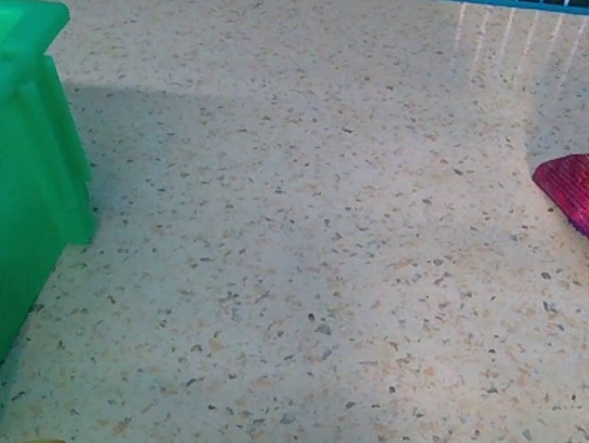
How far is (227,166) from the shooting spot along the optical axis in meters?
0.265

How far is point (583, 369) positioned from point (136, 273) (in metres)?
0.164

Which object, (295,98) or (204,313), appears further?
(295,98)

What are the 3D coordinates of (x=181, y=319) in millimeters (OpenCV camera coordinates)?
(-39, 34, 205)

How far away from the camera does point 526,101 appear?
305 mm

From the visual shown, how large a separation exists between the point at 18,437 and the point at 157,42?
9.32 inches

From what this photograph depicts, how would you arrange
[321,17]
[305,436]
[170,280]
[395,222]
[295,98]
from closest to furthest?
1. [305,436]
2. [170,280]
3. [395,222]
4. [295,98]
5. [321,17]

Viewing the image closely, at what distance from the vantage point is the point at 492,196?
0.822 ft

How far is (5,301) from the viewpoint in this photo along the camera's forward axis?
0.616 ft

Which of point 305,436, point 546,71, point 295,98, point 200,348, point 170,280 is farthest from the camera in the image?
point 546,71

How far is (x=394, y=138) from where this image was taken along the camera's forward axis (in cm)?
28.0

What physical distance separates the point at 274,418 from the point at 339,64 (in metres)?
0.214

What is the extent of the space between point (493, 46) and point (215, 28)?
0.168 metres

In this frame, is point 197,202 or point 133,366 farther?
point 197,202

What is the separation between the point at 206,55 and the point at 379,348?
21.0 cm

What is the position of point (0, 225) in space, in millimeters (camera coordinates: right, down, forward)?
(-86, 2, 179)

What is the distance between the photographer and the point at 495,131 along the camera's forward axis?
0.936 ft

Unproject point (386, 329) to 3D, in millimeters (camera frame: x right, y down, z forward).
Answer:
(33, 38, 200)

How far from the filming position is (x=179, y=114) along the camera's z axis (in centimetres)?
29.3

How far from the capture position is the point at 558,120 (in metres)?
0.292

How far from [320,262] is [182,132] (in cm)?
10.4

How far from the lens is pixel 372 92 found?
30.9cm

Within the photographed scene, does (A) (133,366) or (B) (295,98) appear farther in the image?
(B) (295,98)
